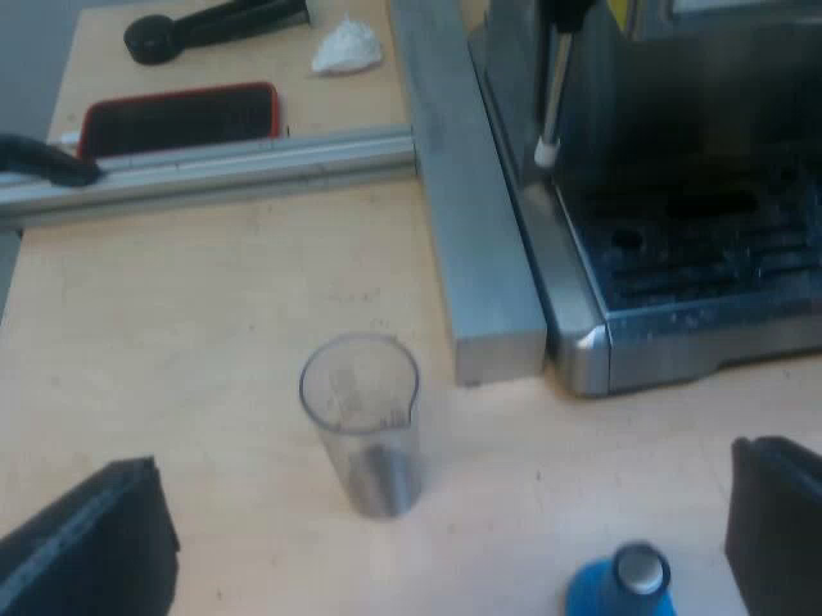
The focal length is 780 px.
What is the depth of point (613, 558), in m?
0.331
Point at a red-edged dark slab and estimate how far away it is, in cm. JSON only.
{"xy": [181, 119], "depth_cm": 59.1}
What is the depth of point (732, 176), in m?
0.474
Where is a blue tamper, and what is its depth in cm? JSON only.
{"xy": [623, 584], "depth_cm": 32.3}
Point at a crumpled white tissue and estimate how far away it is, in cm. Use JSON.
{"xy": [347, 48], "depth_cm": 62.8}
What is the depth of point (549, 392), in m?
0.457
